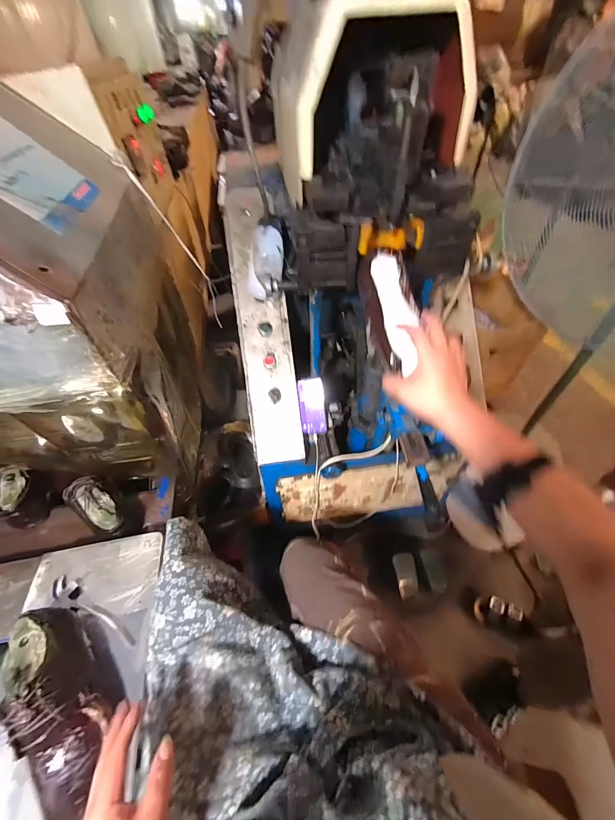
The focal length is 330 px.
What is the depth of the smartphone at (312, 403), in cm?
94.8
